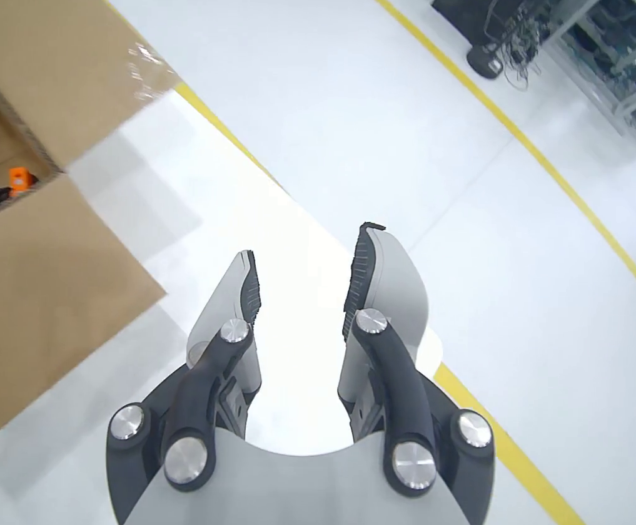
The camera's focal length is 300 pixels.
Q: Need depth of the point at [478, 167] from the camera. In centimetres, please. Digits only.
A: 156.9
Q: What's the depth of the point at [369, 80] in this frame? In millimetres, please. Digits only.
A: 1508
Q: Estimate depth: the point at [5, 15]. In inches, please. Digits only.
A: 8.3
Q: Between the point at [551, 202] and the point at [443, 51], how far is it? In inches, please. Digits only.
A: 43.7
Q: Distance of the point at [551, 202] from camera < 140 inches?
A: yes
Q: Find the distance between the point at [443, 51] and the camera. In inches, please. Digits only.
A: 71.0
